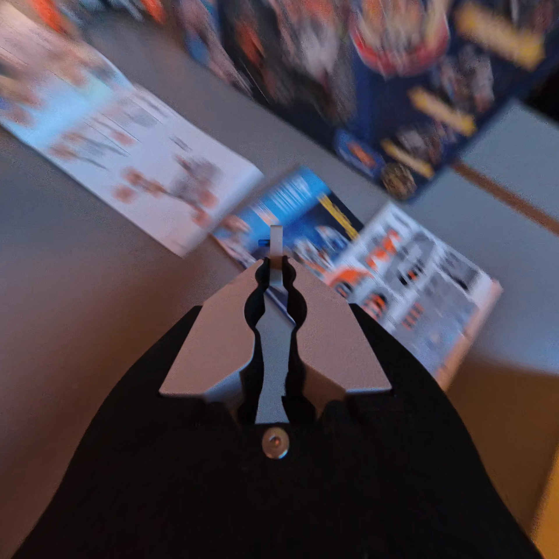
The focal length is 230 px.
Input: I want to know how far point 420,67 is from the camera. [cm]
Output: The depth is 16.1 centimeters.
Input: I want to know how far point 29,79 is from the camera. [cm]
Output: The depth is 23.7 centimeters.
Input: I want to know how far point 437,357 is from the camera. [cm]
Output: The depth is 20.2 centimeters.
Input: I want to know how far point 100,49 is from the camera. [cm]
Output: The depth is 28.1 centimeters.
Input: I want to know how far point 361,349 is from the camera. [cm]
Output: The depth is 7.6 centimeters.
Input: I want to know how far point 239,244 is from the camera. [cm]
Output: The depth is 21.6 centimeters.
